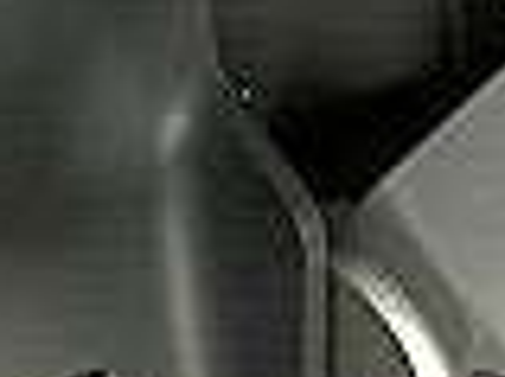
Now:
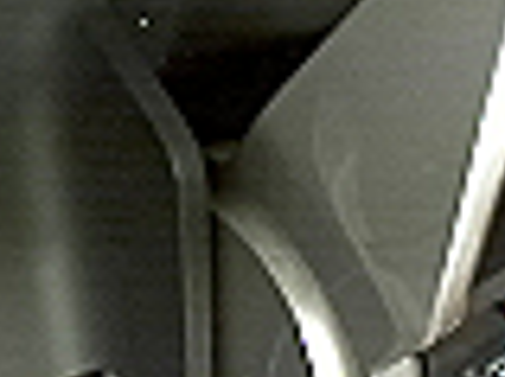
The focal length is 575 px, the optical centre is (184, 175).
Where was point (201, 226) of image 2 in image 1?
[321, 279]
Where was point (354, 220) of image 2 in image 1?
[464, 279]
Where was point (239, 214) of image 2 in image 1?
[353, 269]
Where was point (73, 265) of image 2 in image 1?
[200, 311]
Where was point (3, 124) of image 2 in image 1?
[146, 196]
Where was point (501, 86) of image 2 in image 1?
out of view
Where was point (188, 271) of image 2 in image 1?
[309, 319]
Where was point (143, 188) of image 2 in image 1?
[269, 248]
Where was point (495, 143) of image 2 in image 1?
out of view
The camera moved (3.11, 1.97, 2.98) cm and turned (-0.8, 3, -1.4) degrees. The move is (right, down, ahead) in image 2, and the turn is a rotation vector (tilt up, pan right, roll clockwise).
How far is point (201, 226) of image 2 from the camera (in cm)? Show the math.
In image 1: (321, 279)
Lens distortion: small
Corrected for the turn = (321, 279) rotated by (0.8, -3, 1.4) degrees = (287, 273)
Shift in x = 287 − 201 = 86 px
Pixels from centre = 287 − 184 = 103 px
Depth = (focal length × move right − pixels from centre × move ahead) ÷ shift = (575 × 3.11 − 103 × 2.98) ÷ 86 = (1788.25 − 306.94) ÷ 86 = 1481.31 ÷ 86 = 17.2 cm
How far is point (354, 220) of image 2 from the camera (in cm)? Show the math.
In image 1: (464, 279)
Lens distortion: small
Corrected for the turn = (464, 279) rotated by (0.8, -3, 1.4) degrees = (425, 275)
Shift in x = 425 − 354 = 71 px
Pixels from centre = 425 − 184 = 241 px
Depth = (focal length × move right − pixels from centre × move ahead) ÷ shift = (575 × 3.11 − 241 × 2.98) ÷ 71 = (1788.25 − 718.18) ÷ 71 = 1070.07 ÷ 71 = 15.1 cm
